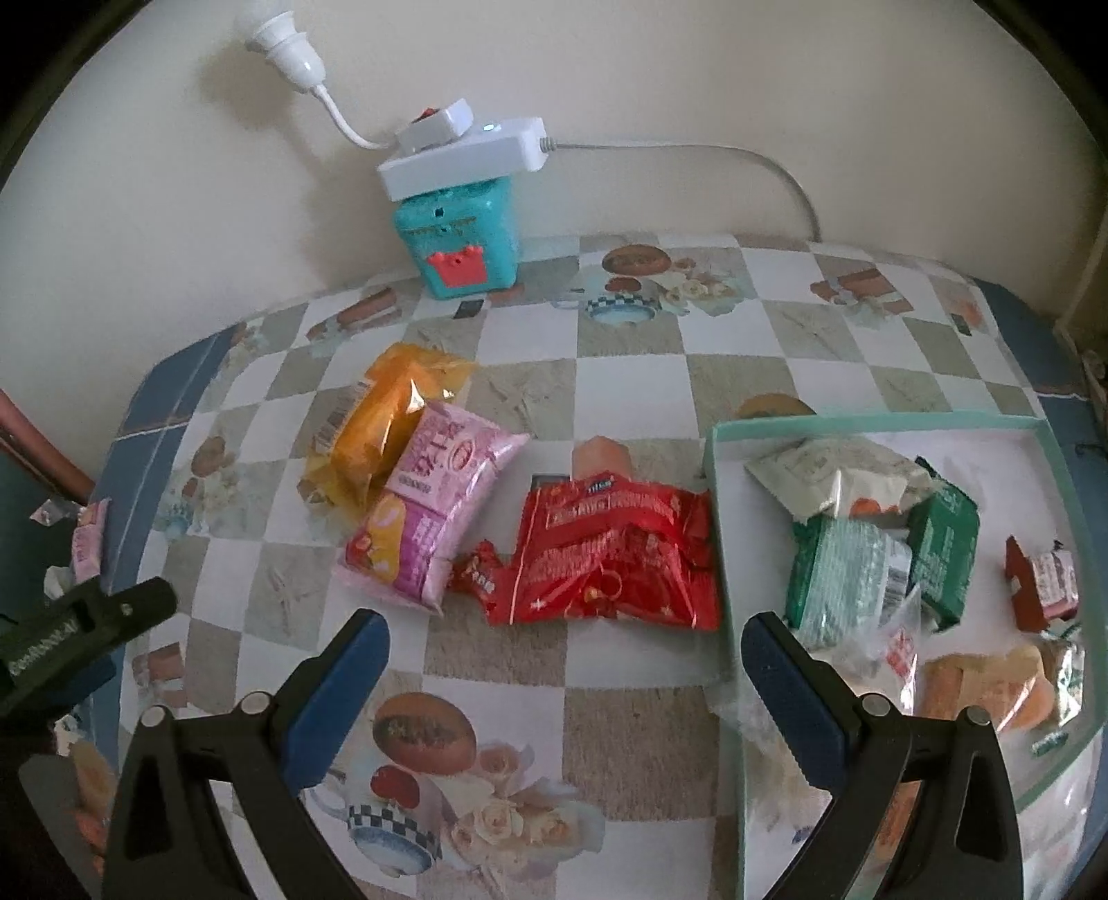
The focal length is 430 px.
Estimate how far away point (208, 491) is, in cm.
25.5
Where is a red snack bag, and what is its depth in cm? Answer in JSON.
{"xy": [615, 554], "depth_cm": 15.9}
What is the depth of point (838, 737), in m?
0.056
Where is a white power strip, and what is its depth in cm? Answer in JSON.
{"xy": [464, 156], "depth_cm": 20.5}
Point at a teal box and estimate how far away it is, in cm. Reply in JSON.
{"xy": [456, 235], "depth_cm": 24.6}
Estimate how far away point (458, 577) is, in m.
0.192
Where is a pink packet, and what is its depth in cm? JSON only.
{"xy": [435, 505], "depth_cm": 17.9}
